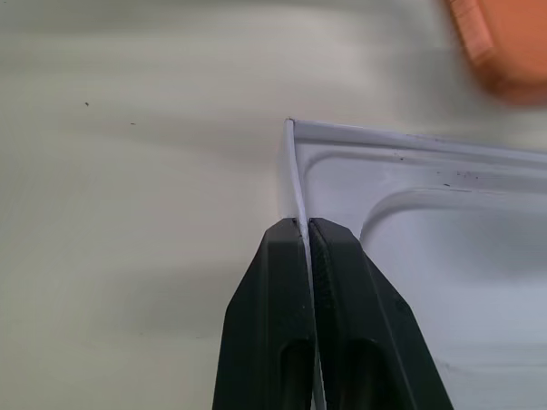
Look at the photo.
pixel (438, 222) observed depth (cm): 11.8
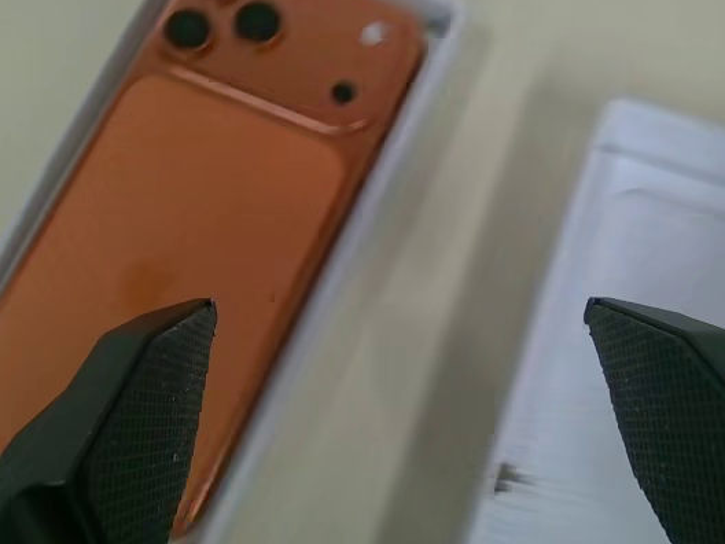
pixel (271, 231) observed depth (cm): 15.7
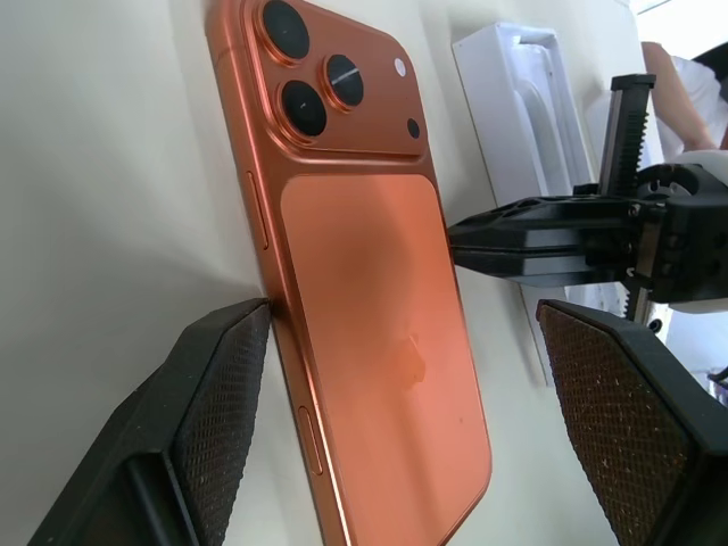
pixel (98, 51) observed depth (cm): 8.6
